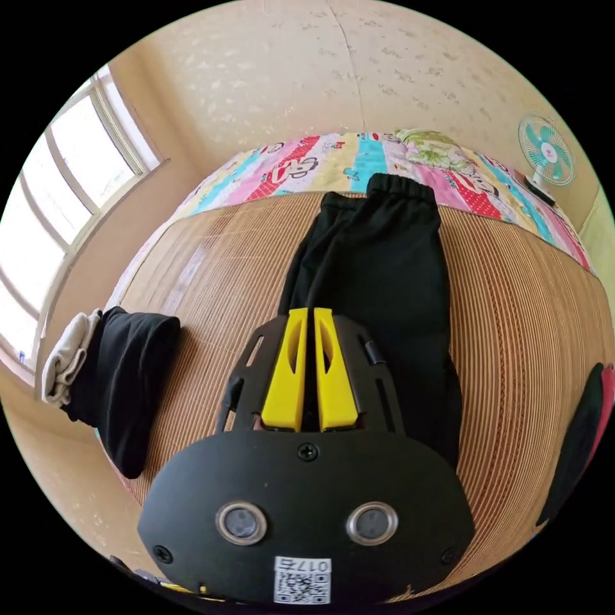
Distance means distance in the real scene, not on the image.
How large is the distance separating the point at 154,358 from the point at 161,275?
0.979 feet

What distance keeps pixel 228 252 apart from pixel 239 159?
0.975 metres

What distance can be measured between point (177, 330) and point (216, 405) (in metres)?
0.151

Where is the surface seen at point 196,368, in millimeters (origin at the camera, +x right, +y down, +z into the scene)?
(-175, 87, 240)

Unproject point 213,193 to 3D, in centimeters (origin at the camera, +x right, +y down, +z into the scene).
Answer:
(-41.7, -51.5, 60.8)

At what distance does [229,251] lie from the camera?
0.354 meters

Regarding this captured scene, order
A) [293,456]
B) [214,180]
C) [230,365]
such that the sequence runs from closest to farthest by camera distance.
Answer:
[293,456]
[230,365]
[214,180]

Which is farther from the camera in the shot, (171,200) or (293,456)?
(171,200)

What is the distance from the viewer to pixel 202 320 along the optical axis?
28.0cm

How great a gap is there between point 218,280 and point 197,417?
24.2 cm

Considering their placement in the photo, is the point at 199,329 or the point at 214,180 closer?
the point at 199,329

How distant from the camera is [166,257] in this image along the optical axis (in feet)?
1.453

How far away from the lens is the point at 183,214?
0.587m

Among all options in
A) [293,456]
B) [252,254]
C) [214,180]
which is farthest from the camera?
[214,180]

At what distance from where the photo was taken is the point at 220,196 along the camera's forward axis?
553 mm

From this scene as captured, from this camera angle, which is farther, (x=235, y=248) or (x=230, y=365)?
(x=235, y=248)

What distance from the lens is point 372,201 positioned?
0.842ft

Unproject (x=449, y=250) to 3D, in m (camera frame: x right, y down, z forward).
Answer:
(0.233, -0.103, 0.236)

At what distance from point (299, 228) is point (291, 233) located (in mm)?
19

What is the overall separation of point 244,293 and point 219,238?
0.724 ft

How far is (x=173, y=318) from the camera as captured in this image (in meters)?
0.251

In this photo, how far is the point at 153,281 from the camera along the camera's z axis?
400 mm

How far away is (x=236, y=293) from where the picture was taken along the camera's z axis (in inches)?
11.40
